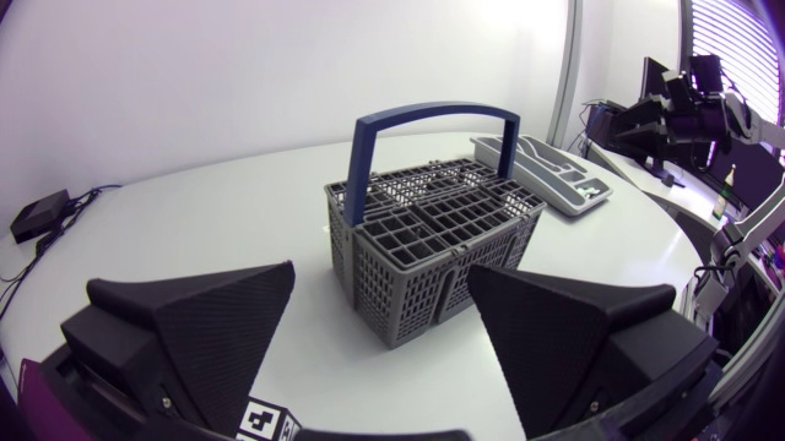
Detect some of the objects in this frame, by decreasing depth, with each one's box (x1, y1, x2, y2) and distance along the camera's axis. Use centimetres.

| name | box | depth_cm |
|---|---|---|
| black box | [585, 100, 627, 149] | 108.5 |
| gray cutlery tray | [471, 135, 612, 217] | 60.3 |

